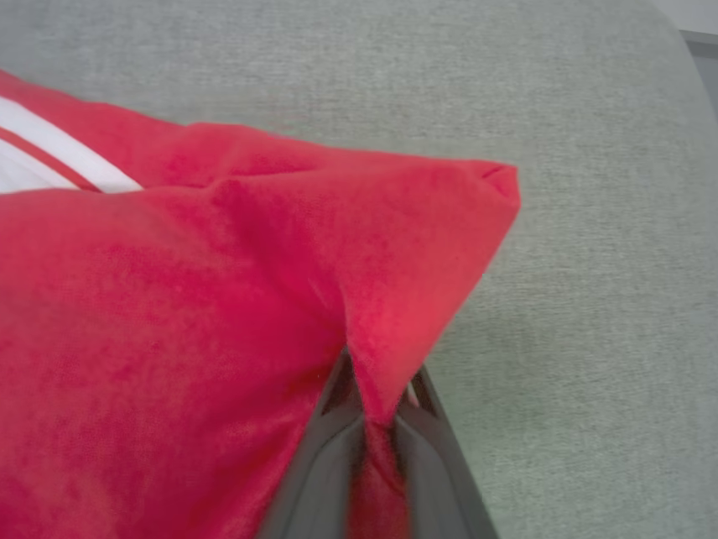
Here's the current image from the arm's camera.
1. How much extra distance from the camera does the surface at (184, 14) have compared with the surface at (549, 382)? Answer in mm. Roughly is fine. Leave out the unit.
32
2. Is the surface at (325, 54) more than 350 mm from where the picture was taken?
no
3. If I drew a straight line from the surface at (520, 150) to the surface at (549, 382), how long would it be? Answer in mm. Roughly is fine. Leave out the unit.
102
4. How far into the scene is the surface at (520, 150), counting from the camera? Answer in mm. Roughly is fine. Leave out the unit.
186
5. So how far away from us is the surface at (577, 23) in this picture? Answer in mm. Roughly is fine. Leave out the unit.
208
